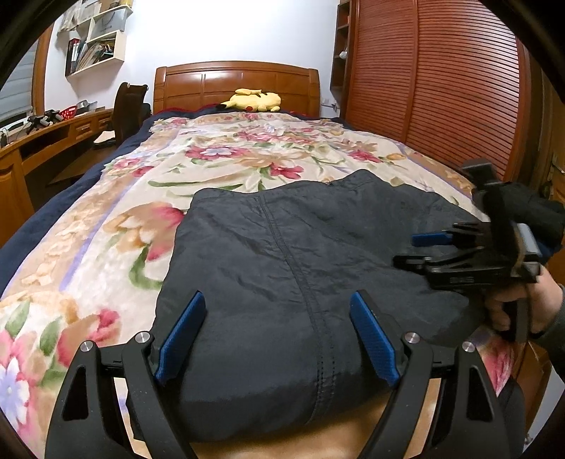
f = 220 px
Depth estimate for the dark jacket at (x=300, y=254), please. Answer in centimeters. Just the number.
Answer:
17.5
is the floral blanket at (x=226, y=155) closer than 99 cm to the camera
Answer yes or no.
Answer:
yes
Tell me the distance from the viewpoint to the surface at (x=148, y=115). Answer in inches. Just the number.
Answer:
47.7
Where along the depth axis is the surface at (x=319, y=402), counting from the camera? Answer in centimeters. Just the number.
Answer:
8.3
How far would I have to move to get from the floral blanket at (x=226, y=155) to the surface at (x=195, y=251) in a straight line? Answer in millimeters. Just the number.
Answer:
463
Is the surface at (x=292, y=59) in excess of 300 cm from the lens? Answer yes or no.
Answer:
no
